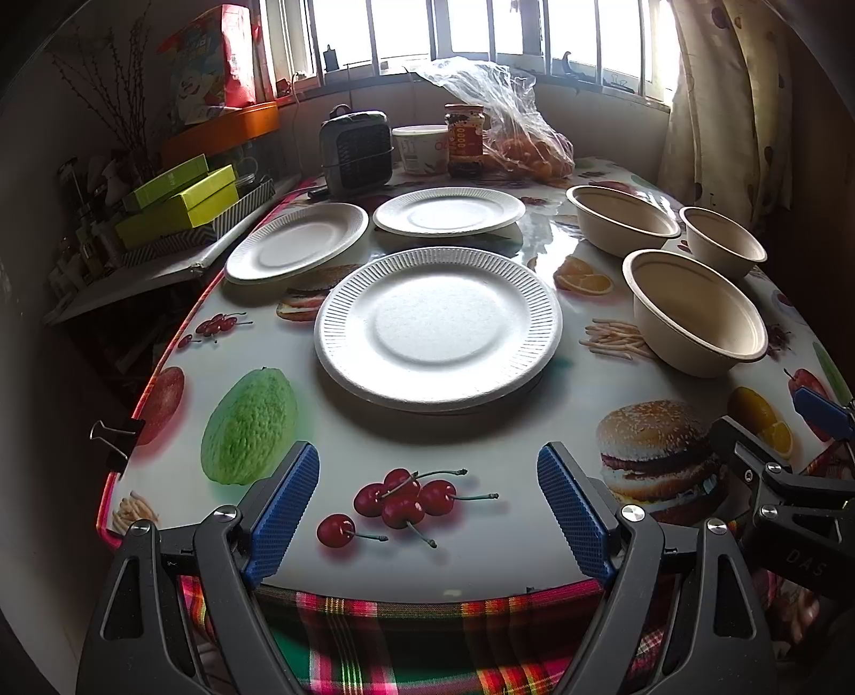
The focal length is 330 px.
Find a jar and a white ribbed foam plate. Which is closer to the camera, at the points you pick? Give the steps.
Jar: at (464, 119), depth: about 42.3 cm
White ribbed foam plate: at (437, 329), depth: about 23.1 cm
Depths: 23.1 < 42.3
Closer: white ribbed foam plate
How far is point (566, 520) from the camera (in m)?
0.083
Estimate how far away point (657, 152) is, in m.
0.608
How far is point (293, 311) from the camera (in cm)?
26.8
